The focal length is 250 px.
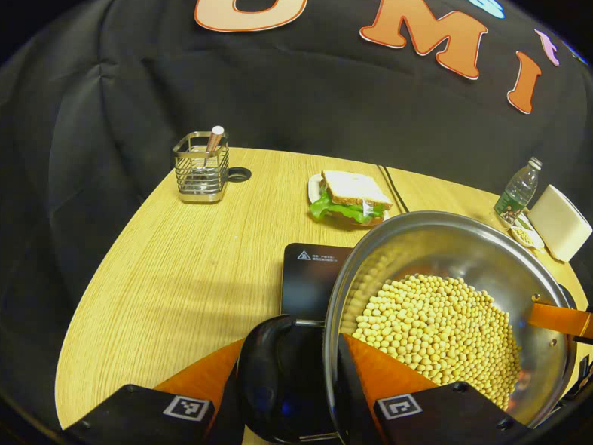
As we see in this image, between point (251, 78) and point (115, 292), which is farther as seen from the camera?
point (251, 78)

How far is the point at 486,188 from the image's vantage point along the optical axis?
55.4 centimetres

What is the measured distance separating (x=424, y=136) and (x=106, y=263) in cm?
66.2

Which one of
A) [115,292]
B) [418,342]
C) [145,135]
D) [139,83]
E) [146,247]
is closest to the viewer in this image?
[418,342]

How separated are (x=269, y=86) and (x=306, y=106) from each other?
0.088 meters

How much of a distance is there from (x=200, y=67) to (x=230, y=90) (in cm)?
9.1

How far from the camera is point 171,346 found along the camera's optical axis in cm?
18.2

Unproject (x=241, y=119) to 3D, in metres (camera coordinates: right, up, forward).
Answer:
(-0.115, 0.249, 0.461)

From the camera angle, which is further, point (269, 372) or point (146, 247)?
point (146, 247)

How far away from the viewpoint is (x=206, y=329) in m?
0.204

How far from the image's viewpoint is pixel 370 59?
35.6 cm

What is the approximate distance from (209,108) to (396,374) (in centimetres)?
55.3

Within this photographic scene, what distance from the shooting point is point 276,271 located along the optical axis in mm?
274

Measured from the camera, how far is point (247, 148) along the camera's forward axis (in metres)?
0.528

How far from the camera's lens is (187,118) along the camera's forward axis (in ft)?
1.510

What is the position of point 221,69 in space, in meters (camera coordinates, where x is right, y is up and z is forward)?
(-0.145, 0.347, 0.369)

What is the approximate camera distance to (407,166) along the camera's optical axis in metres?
0.536

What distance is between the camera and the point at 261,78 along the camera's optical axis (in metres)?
0.389

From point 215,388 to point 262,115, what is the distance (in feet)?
1.651

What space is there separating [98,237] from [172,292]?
0.505m

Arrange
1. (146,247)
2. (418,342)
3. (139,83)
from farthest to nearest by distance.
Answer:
1. (139,83)
2. (146,247)
3. (418,342)

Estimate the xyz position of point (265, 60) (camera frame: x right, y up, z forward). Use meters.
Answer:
(-0.056, 0.353, 0.361)

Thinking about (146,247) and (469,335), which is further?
(146,247)
